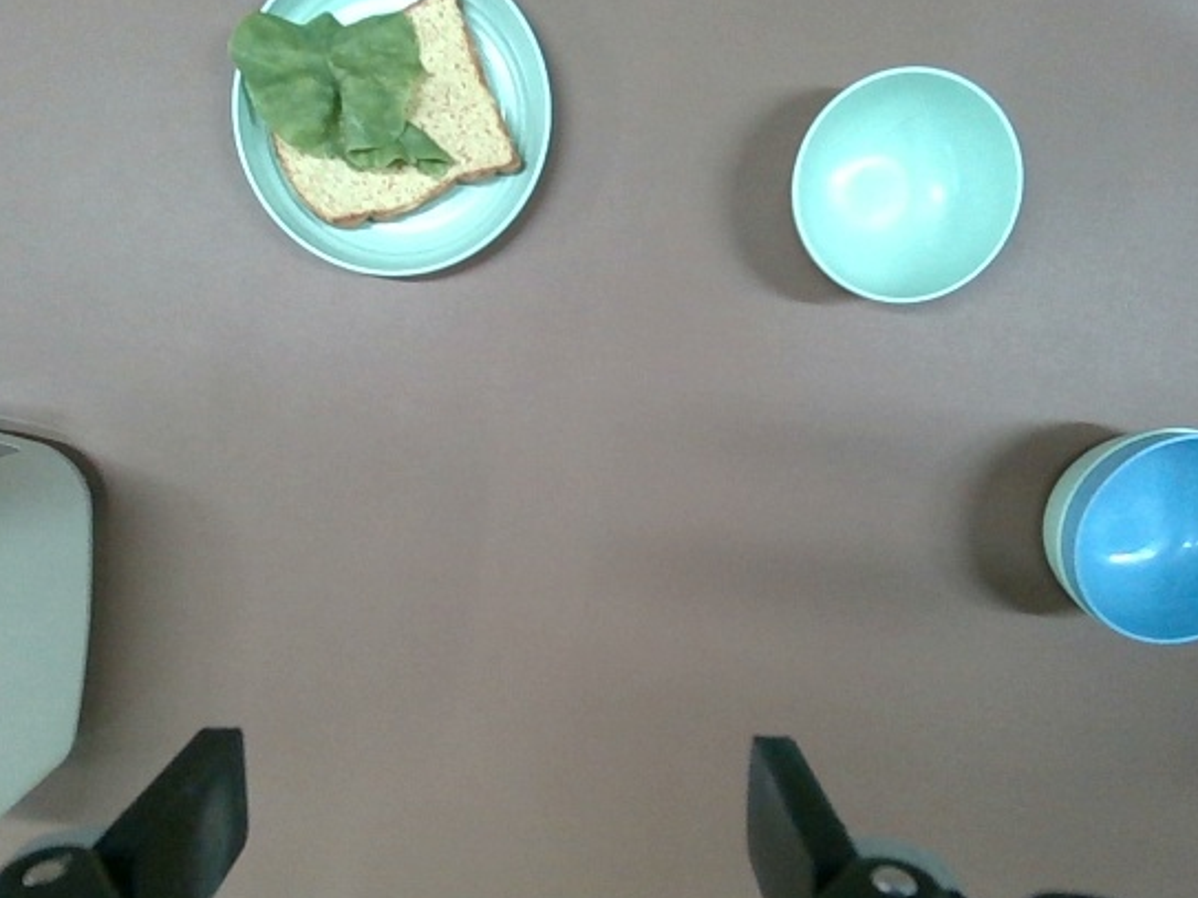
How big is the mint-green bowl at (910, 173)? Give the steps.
Real size: about 13.6 cm
Edges: (907, 67), (907, 301)
Size in the image = 301 - 67 = 234 px
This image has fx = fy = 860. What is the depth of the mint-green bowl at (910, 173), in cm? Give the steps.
Depth = focal length * real size / size in the image = 860 * 13.6 / 234 = 50.0 cm
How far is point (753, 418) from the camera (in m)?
0.573
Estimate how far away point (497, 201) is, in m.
0.543
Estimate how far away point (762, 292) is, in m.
0.560
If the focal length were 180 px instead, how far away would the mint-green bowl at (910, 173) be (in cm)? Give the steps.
Depth = focal length * real size / size in the image = 180 * 13.6 / 234 = 10.5 cm
